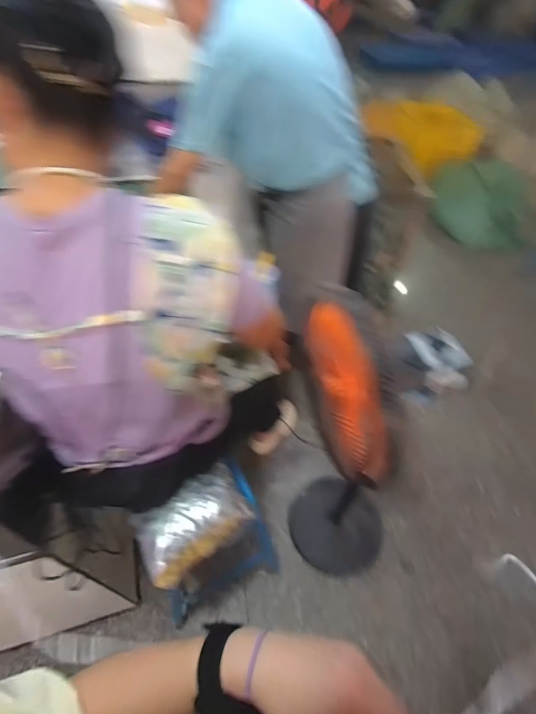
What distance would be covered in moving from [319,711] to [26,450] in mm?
681

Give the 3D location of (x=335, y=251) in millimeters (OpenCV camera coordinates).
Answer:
(229, -362, 1254)

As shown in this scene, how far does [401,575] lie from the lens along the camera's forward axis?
4.152 ft

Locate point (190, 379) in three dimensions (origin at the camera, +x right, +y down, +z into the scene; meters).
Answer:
(-0.118, 0.033, 0.557)

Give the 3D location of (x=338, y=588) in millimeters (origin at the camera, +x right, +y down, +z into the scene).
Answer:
(232, 767, 1225)

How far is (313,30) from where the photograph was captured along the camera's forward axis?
3.038 feet

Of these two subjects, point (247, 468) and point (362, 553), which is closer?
point (362, 553)

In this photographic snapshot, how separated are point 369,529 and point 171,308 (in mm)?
1203

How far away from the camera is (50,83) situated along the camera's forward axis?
0.415 meters

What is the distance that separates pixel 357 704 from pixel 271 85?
1.188 meters

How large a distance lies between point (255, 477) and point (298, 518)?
261 millimetres

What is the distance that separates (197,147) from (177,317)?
2.618 feet

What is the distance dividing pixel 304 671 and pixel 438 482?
4.604 feet

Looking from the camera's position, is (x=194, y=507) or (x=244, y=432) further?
(x=244, y=432)

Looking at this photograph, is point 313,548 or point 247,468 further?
point 247,468

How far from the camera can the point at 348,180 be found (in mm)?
1116

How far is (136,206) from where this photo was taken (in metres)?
0.456

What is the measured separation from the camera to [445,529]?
4.488 ft

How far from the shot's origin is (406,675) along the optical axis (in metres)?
1.097

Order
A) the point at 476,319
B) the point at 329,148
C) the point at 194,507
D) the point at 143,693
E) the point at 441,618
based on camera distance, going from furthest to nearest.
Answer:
the point at 476,319 > the point at 441,618 > the point at 329,148 > the point at 194,507 > the point at 143,693

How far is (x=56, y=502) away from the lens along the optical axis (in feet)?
2.457

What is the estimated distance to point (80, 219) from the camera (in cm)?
43.2

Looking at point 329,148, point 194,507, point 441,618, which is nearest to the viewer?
point 194,507
